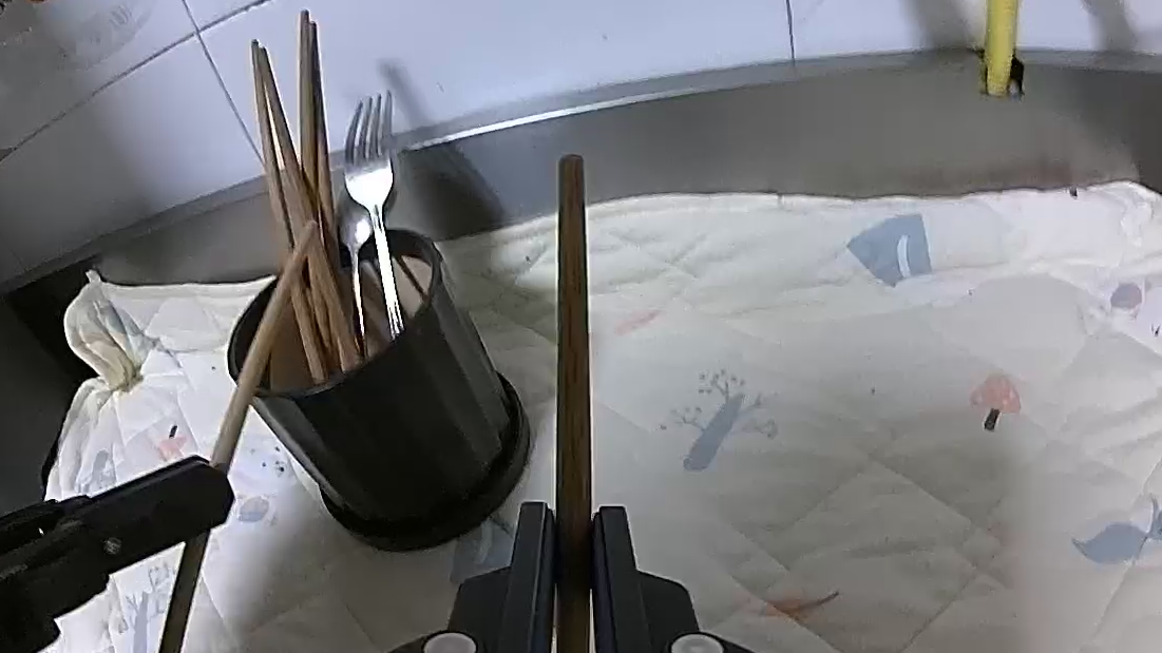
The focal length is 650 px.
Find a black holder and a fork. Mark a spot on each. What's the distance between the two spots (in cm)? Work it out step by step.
Black holder: at (414, 442), depth ≈ 25.3 cm
Fork: at (366, 171), depth ≈ 28.3 cm
Offset across the image ≈ 12.4 cm
Depth offset = 28.3 - 25.3 = 3.0 cm
Distance = sqrt(offset across the image^2 + depth offset^2) = sqrt(12.4^2 + 3.0^2) = 12.8 cm
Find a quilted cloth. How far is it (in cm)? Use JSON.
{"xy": [976, 452], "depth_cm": 24.6}
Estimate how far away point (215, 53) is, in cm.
32.1
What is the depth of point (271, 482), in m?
0.34
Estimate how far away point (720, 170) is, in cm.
33.7
